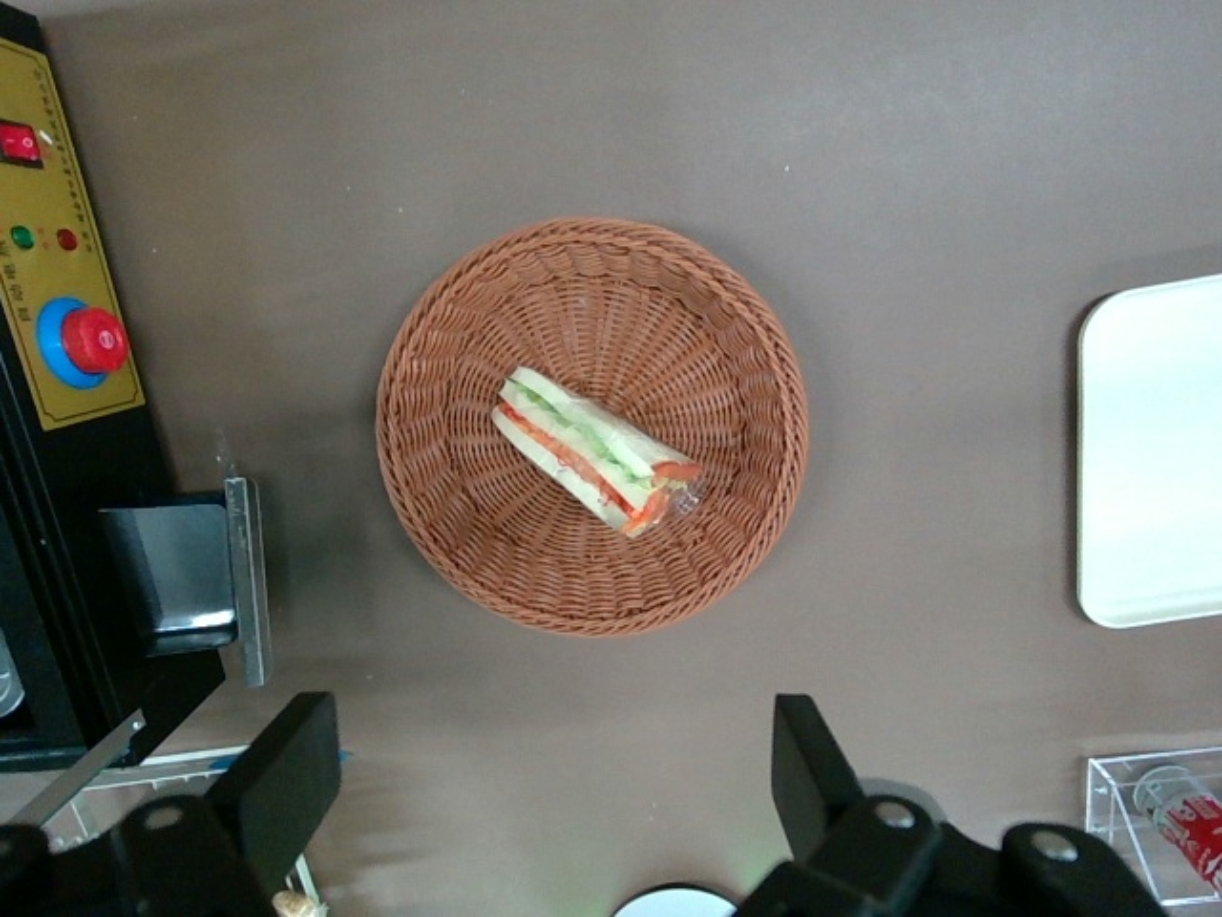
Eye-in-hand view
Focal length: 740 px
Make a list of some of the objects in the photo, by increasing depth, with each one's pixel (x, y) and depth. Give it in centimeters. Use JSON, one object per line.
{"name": "sandwich", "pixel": [627, 478], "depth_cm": 44.4}
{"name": "black machine", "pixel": [119, 593], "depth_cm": 50.7}
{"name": "brown wicker basket", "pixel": [644, 321], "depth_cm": 51.7}
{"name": "white tray", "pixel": [1150, 375], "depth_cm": 52.9}
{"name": "clear plastic container", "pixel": [1112, 814], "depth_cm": 64.8}
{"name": "clear plastic container", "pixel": [113, 793], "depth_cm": 66.8}

